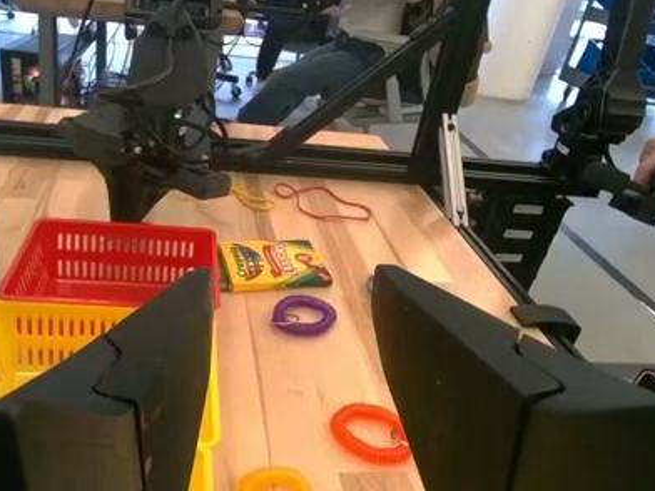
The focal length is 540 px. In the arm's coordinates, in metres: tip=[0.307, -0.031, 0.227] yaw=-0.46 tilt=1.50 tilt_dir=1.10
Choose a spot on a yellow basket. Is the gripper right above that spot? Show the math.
Yellow basket: pixel (25, 334)
Spot straight below the gripper: below the image
Gap right in the image ≈ -0.144 m
Gap up in the image ≈ 0.207 m
Image right, in the arm's axes = (cos(yaw), sin(yaw)) = (cos(-0.46), sin(-0.46)) = (0.896, -0.444)
Image up, in the arm's axes = (-sin(yaw), cos(yaw)) = (0.444, 0.896)
Move = gap right · image right + gap up · image up = -0.144 · (0.896, -0.444) + 0.207 · (0.444, 0.896) = (-0.037, 0.249) m
Target = tip + move = (0.307, -0.031) + (-0.037, 0.249) = (0.270, 0.218) m
Length of the move = √((-0.037)² + 0.249²) = 0.252 m
Lined up (within 0.02 m)? 0.252 ≥ 0.02, so no
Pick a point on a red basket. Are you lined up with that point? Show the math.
Red basket: pixel (89, 263)
Spot straight below the gripper: below the image
Gap right in the image ≈ -0.129 m
Gap up in the image ≈ 0.315 m
Image right, in the arm's axes = (cos(yaw), sin(yaw)) = (cos(-0.46), sin(-0.46)) = (0.896, -0.444)
Image up, in the arm's axes = (-sin(yaw), cos(yaw)) = (0.444, 0.896)
Move = gap right · image right + gap up · image up = -0.129 · (0.896, -0.444) + 0.315 · (0.444, 0.896) = (0.024, 0.340) m
Target = tip + move = (0.307, -0.031) + (0.024, 0.340) = (0.331, 0.309) m
Length of the move = √(0.024² + 0.340²) = 0.341 m
Lined up (within 0.02 m)? 0.341 ≥ 0.02, so no
